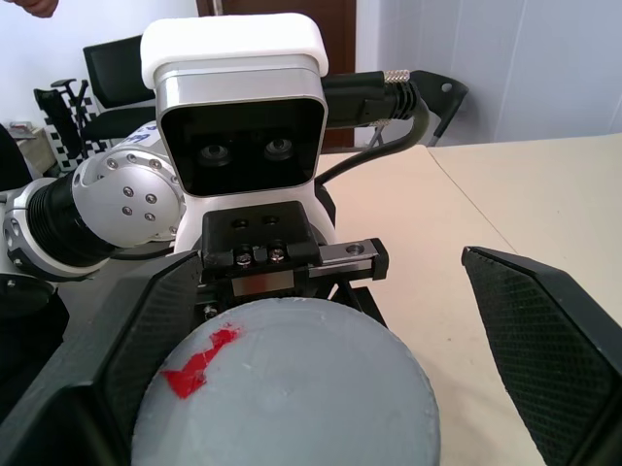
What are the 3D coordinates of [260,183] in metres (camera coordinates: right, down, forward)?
(-0.017, -0.017, 0.137)

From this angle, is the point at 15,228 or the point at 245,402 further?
the point at 15,228

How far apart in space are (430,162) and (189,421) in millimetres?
622

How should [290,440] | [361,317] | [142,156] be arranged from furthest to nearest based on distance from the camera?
[142,156]
[361,317]
[290,440]

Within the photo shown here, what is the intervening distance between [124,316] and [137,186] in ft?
0.516

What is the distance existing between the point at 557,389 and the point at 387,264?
74 mm

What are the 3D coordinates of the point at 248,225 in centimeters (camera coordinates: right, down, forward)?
(-2.1, -0.1, 13.2)

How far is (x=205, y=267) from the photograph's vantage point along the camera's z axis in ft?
0.388

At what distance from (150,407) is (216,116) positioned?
69 mm

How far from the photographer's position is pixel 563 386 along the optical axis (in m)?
0.064

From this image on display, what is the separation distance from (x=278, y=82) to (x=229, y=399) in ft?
0.248

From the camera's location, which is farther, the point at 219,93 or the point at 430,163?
the point at 430,163

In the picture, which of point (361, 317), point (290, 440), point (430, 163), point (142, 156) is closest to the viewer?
point (290, 440)

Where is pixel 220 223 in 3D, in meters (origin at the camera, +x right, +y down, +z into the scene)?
(-0.031, -0.002, 0.132)

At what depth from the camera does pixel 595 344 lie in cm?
5.8

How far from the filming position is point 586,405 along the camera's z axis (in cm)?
5.9

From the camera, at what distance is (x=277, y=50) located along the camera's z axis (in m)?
0.099

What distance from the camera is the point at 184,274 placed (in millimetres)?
89

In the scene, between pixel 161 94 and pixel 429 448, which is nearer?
pixel 429 448

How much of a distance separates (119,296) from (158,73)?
0.059 meters

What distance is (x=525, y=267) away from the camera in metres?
0.077

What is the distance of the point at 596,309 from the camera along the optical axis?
6.5 centimetres

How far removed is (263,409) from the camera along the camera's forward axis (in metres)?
0.064
